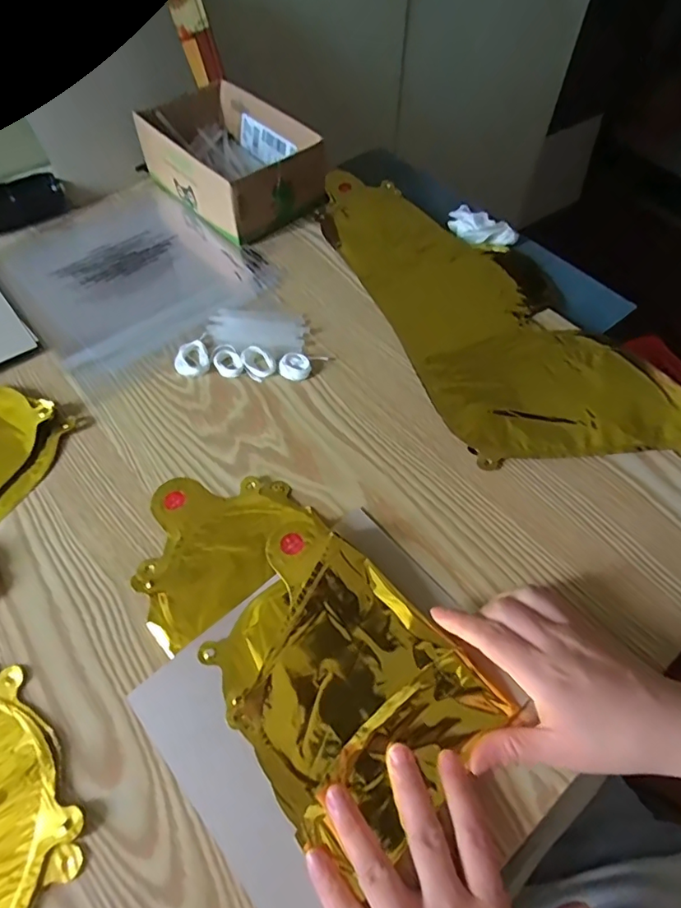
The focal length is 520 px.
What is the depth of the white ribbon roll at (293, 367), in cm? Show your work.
Edges: (278, 367), (311, 367)
Real size ≈ 3.0 cm
Apparent size = 311 − 278 = 33 px
Distance from the camera = focal length × real size ÷ apparent size = 520 × 3.0 ÷ 33 = 47.3 cm
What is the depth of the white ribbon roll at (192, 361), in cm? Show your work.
Edges: (194, 340), (194, 377)
Real size ≈ 3.3 cm
Apparent size = 377 − 340 = 37 px
Distance from the camera = focal length × real size ÷ apparent size = 520 × 3.3 ÷ 37 = 46.4 cm
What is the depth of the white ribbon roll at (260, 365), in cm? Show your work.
Edges: (248, 346), (267, 378)
Real size ≈ 3.2 cm
Apparent size = √((267 − 248)² + (378 − 346)²) = 37 px
Distance from the camera = focal length × real size ÷ apparent size = 520 × 3.2 ÷ 37 = 45.0 cm
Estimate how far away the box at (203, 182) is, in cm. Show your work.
Edges: (134, 112), (284, 226)
Real size ≈ 21.6 cm
Apparent size = √((284 − 134)² + (226 − 112)²) = 188 px
Distance from the camera = focal length × real size ÷ apparent size = 520 × 21.6 ÷ 188 = 59.7 cm
